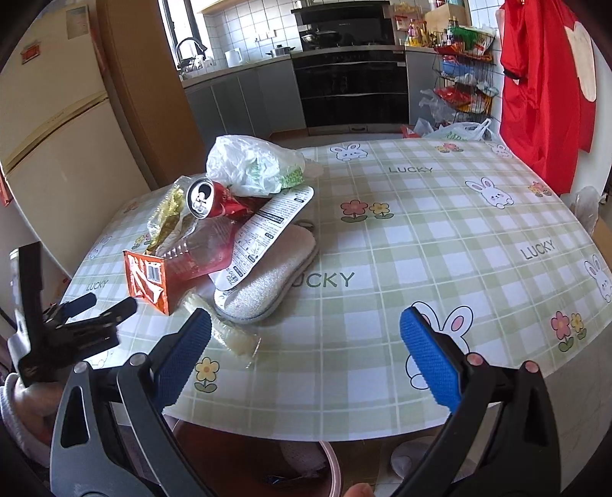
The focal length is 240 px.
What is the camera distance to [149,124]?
65.6 centimetres

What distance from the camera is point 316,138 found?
1.888 m

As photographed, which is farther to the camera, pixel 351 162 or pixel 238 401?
pixel 351 162

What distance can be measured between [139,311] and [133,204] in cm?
48.2

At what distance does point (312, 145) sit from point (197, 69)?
1417 millimetres

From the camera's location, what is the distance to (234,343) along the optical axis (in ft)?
0.705

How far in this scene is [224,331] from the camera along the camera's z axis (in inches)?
8.97

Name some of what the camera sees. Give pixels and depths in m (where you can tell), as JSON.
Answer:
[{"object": "fridge", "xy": [57, 134]}, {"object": "red garment", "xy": [543, 88]}, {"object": "oven", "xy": [352, 88], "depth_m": 1.582}, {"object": "pale wrapper", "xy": [233, 337], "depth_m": 0.219}]

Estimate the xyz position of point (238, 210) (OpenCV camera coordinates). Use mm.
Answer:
(-91, -46, 305)

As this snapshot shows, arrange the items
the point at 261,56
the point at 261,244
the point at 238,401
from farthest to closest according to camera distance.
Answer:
the point at 261,56 → the point at 261,244 → the point at 238,401

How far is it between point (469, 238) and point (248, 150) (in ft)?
1.019

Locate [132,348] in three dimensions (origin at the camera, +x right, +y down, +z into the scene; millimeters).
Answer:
(-240, 143, 237)

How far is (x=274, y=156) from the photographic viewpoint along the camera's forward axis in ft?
0.848

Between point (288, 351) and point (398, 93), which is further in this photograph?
point (398, 93)

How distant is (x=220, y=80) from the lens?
1.140m

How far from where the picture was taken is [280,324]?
0.239 m

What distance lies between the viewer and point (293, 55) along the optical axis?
4.720ft

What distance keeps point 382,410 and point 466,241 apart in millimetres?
237
